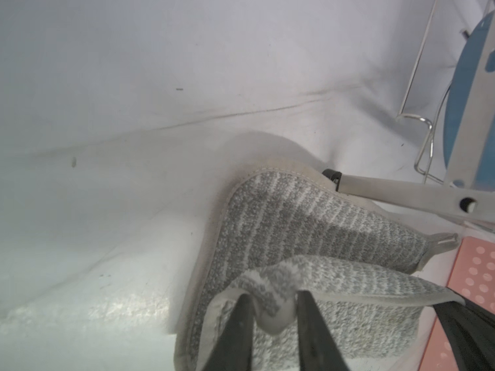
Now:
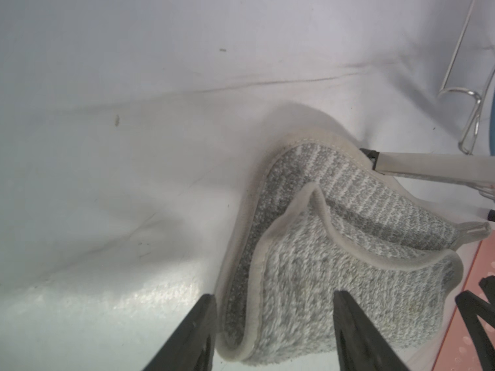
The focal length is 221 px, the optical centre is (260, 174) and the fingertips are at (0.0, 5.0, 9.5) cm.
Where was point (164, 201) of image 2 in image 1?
[125, 234]
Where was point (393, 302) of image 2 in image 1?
[373, 315]
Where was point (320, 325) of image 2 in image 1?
[283, 348]
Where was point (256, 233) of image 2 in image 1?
[219, 258]
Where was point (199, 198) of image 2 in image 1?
[161, 227]
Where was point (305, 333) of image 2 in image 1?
[265, 358]
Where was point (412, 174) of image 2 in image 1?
[368, 197]
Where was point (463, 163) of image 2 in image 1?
[409, 190]
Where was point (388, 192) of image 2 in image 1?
[356, 210]
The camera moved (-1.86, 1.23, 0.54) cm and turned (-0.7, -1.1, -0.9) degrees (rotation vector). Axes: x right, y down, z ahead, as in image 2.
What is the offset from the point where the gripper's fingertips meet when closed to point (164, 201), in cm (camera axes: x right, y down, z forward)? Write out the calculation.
In image 1: (125, 234)
Lens distortion: small
With the camera's turn undone = (125, 234) rotated by (0.7, 1.1, 0.9) degrees = (130, 228)
Parallax in x = 130 − 164 = -34 px
Pixels from centre = 130 − 260 = -130 px
Depth = (focal length × move right − pixels from centre × move ahead) / parallax = (221 × (-1.86) − (-130) × 0.54) / (-34) = (-411.06 − (-70.2)) / (-34) = -340.86 / (-34) = 10.0 cm
Right of the camera = (x − centre x) × depth / focal length = (164 − 260) × 10.0 / 221 = -4.3 cm
Down from the camera = (y − centre y) × depth / focal length = (201 − 174) × 10.0 / 221 = 1.2 cm
From the fingertips = (right, down, depth) − fingertips = (-4.3, 1.2, 10.0) − (0.0, 5.0, 9.5) = (-4.3, -3.8, 0.5) cm
Is that point where the fingertips would close? no
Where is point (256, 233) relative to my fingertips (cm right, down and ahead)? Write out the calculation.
In image 1: (219, 258)
Lens distortion: small
With the camera's turn undone = (219, 258) rotated by (0.7, 1.1, 0.9) degrees = (222, 254)
Parallax in x = 222 − 256 = -34 px
Pixels from centre = 222 − 260 = -38 px
Depth = (focal length × move right − pixels from centre × move ahead) / parallax = (221 × (-1.86) − (-38) × 0.54) / (-34) = (-411.06 − (-20.52)) / (-34) = -390.54 / (-34) = 11.5 cm
Right of the camera ≈ -0.2 cm
Down from the camera ≈ 2.9 cm
From the fingertips = (right, down, depth) − fingertips = (-0.2, 2.9, 11.5) − (0.0, 5.0, 9.5) = (-0.2, -2.1, 2.0) cm
Is that point where the fingertips would close? no
